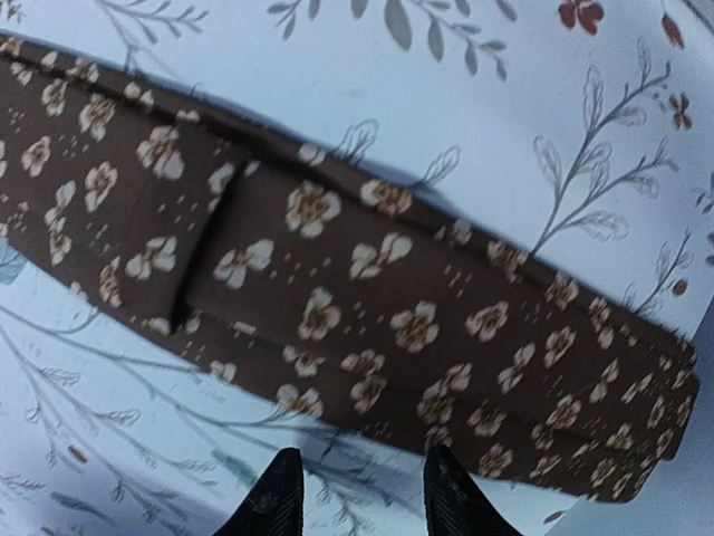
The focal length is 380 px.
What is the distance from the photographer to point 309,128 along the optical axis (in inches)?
3.08

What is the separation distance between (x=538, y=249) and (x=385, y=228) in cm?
4.0

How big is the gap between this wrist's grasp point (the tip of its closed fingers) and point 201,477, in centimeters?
5.2

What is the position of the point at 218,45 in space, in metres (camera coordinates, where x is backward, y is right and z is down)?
(-0.072, -0.032, -0.049)

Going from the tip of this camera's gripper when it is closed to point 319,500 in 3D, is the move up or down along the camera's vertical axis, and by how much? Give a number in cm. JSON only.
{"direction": "down", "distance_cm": 2.1}

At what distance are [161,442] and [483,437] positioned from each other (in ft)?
0.309

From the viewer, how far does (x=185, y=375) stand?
90 millimetres

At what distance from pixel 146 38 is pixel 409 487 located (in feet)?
0.468

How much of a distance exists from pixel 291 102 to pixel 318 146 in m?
0.012

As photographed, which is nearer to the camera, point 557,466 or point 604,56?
point 604,56

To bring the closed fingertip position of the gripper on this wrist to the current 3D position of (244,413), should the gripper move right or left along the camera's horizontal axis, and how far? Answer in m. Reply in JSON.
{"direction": "left", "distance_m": 0.032}

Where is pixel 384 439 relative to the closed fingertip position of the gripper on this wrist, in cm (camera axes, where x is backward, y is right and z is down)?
(0.0, 0.5, -0.6)

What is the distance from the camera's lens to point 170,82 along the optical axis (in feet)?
0.240

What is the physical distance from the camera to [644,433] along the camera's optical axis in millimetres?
101

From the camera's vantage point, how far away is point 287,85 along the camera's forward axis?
0.248ft

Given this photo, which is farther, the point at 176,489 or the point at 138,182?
the point at 176,489

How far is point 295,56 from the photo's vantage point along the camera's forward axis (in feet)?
0.243

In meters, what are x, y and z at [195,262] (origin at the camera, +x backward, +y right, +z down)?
(-0.077, -0.035, 0.000)

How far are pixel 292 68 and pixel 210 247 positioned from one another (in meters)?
0.043

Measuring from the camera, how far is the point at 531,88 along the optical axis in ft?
0.256

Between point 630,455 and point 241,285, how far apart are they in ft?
0.476

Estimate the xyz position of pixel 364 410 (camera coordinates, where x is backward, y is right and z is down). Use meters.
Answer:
(-0.091, 0.001, 0.036)

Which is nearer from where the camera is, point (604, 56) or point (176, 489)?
point (604, 56)

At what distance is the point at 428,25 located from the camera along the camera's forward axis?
0.241 feet

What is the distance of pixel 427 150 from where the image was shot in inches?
3.17
